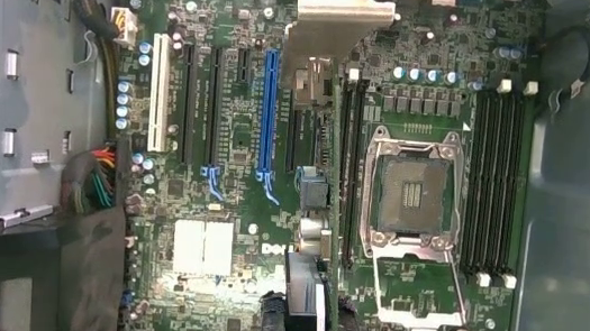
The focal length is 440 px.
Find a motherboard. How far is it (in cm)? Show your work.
Pixel: (216, 192)
Endpoints: (134, 163), (526, 173)
Size in the image = sqrt((526 - 134)^2 + (173 - 163)^2) = 392 px
True size: about 30.2 cm
Depth = focal length * true size / size in the image = 440 * 30.2 / 392 = 33.9 cm
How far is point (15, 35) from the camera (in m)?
0.216
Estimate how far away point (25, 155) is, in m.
0.234
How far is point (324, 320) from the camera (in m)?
0.131
